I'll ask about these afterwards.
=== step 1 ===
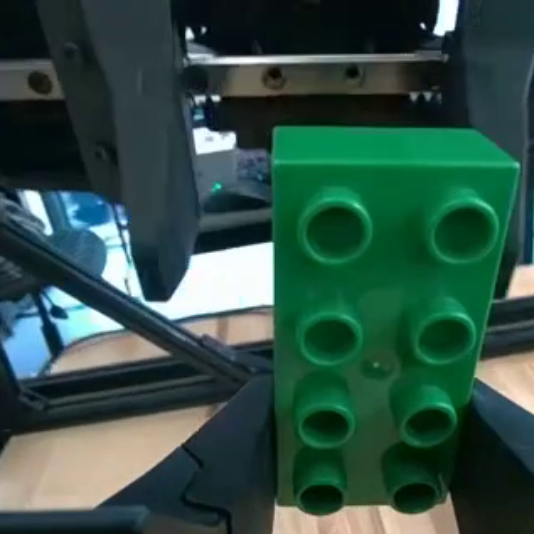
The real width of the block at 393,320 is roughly 3.3 centimetres.
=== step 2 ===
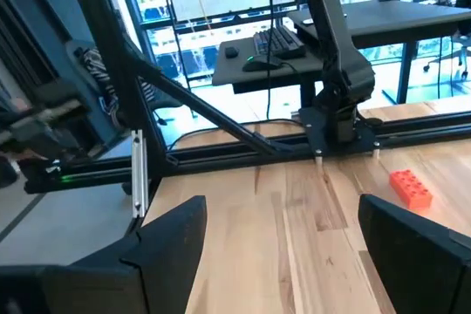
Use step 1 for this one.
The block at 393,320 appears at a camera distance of 8.4 centimetres.
